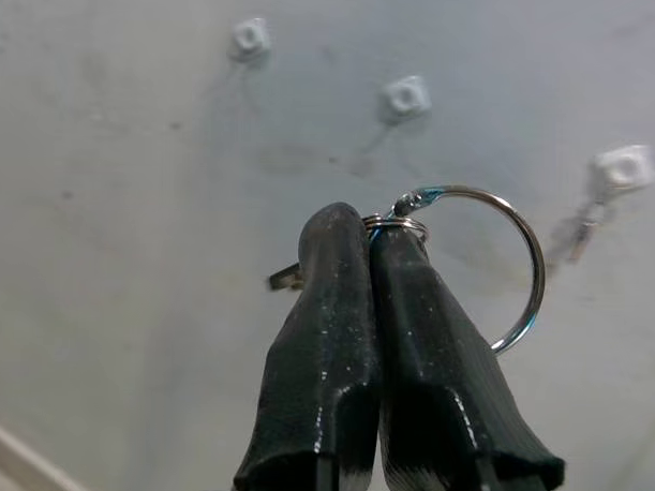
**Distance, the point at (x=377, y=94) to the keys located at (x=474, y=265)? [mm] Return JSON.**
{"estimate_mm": 229}

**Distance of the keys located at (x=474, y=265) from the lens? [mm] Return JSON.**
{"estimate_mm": 491}

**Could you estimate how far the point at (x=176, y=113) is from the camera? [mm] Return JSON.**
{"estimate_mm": 608}

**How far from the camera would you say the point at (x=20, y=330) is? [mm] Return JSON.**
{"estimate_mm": 835}

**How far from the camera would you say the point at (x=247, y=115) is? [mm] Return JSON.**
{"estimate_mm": 570}

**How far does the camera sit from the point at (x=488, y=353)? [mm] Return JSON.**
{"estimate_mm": 63}

